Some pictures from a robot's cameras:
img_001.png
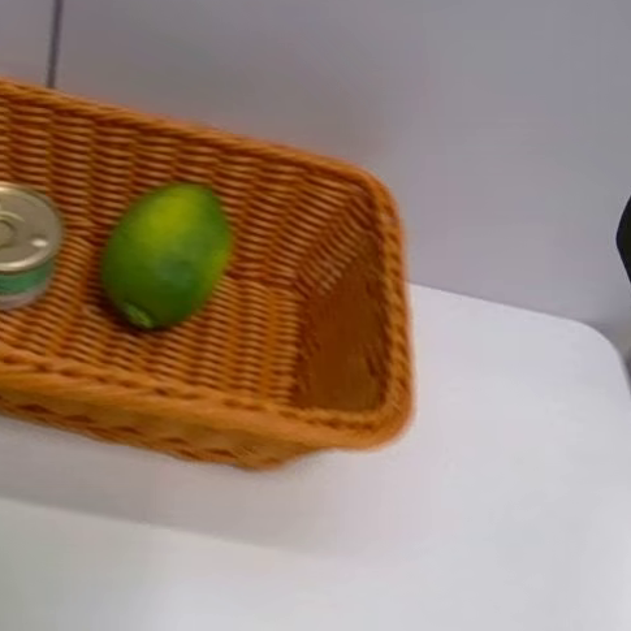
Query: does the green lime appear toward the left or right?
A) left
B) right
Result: A
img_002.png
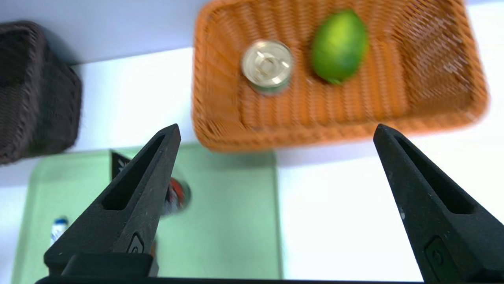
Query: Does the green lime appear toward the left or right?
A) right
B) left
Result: A
